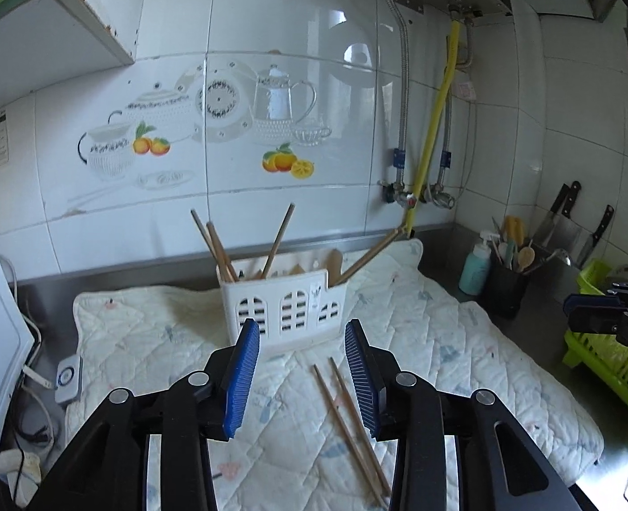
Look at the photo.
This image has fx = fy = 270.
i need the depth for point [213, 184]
44.3 cm
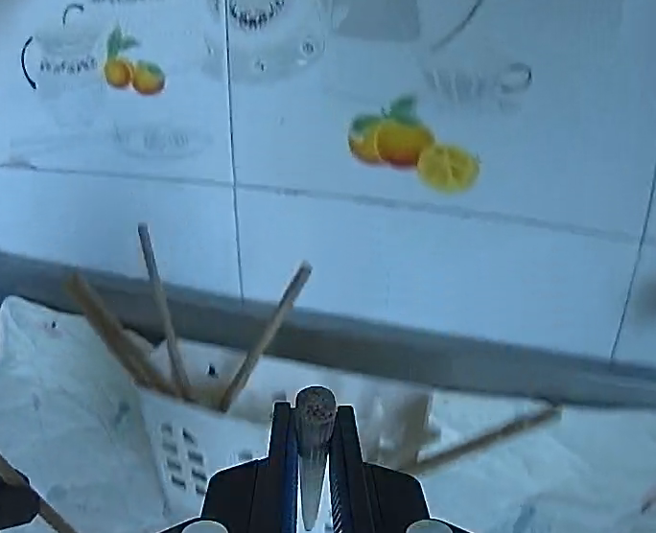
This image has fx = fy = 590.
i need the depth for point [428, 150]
43.0 cm
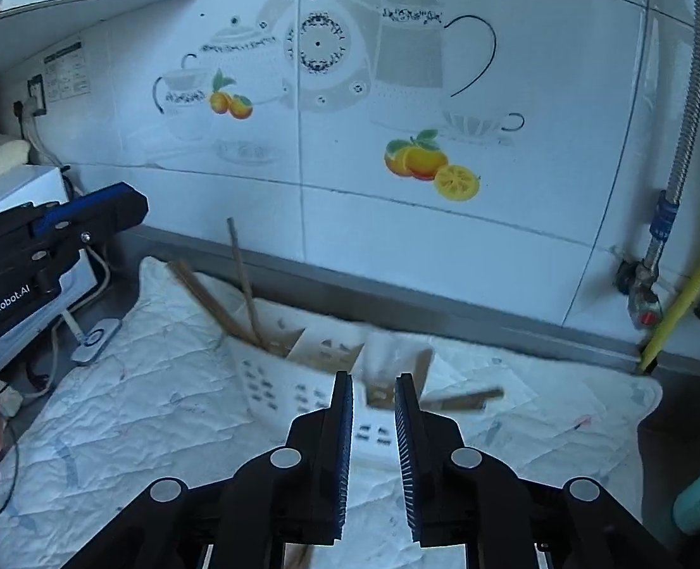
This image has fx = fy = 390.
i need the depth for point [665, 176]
27.3 cm
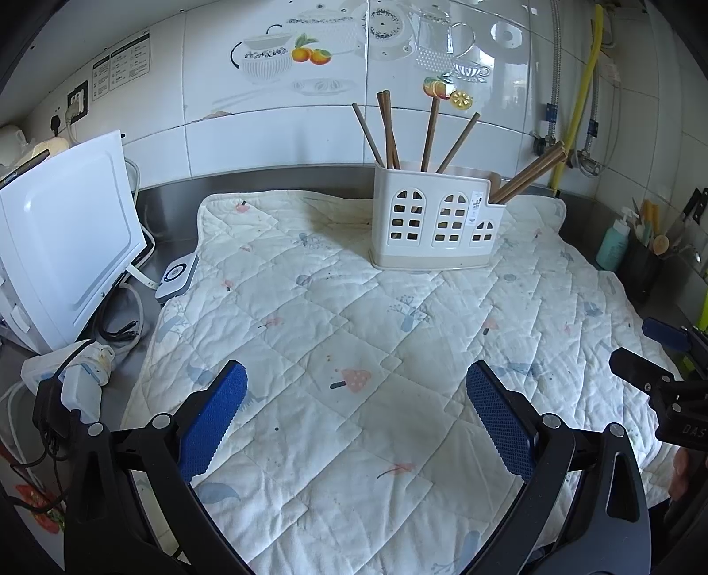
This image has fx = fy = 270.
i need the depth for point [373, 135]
42.9 cm
